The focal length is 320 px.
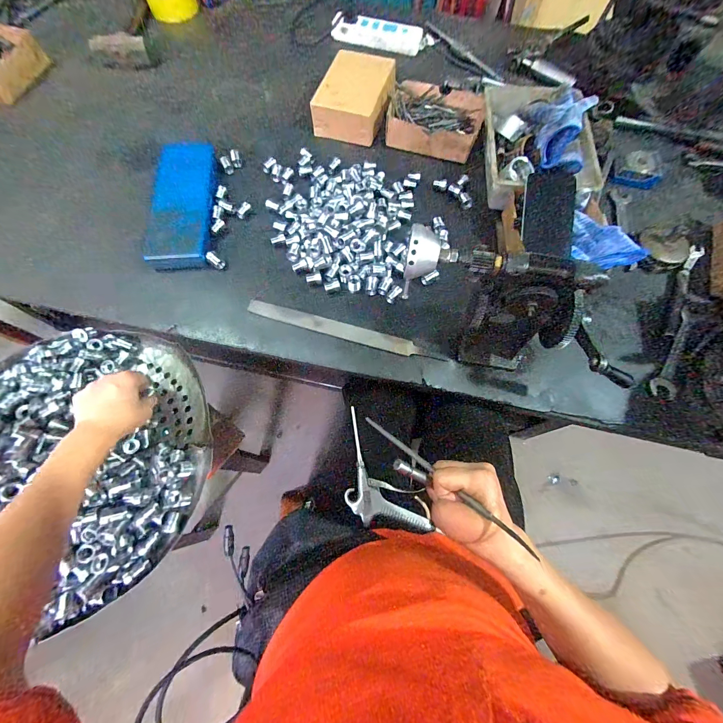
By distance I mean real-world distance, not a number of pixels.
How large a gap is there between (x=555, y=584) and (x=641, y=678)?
0.102 meters

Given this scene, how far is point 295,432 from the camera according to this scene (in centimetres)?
100.1

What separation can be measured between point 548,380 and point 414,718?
39.7 centimetres

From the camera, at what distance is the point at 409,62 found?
2.382 feet

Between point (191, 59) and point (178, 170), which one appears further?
point (191, 59)

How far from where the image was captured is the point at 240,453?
953 mm

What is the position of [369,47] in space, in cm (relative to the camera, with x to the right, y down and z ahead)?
(1.9, -72.9, 74.0)

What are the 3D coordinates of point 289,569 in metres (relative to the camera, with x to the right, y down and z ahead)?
(-0.091, 0.265, 0.406)

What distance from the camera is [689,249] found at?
518 millimetres

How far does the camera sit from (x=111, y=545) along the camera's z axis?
1.215 ft

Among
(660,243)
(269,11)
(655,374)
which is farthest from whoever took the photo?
(269,11)

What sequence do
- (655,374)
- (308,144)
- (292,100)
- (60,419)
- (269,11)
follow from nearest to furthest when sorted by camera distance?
(60,419) < (655,374) < (308,144) < (292,100) < (269,11)

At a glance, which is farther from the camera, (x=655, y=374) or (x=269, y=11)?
(x=269, y=11)

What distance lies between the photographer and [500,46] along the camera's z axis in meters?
0.740

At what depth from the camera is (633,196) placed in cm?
57.5

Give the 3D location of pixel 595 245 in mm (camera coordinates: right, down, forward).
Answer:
(355, -176, 485)

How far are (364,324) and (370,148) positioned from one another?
1.246 ft

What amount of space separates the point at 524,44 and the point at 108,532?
120.1 centimetres

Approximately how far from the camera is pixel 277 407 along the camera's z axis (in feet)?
3.285

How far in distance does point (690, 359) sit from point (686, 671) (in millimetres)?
977

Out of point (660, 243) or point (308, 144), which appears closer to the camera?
point (660, 243)

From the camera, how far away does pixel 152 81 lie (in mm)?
679

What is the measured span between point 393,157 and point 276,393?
0.709 meters
